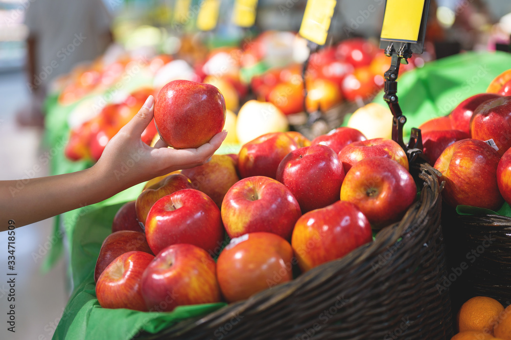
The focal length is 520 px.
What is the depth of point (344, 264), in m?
0.577
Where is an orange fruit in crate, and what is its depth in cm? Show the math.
Location: (479, 314)
Edges: (458, 322), (503, 306)
Apparent span = √((503 - 458)² + (322 - 306)²) = 48 px
Actual span ≈ 6.5 cm
Depth = focal length × actual span / apparent span = 520 × 6.5 / 48 = 70.4 cm
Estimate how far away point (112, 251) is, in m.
0.753
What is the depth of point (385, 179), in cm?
67.3
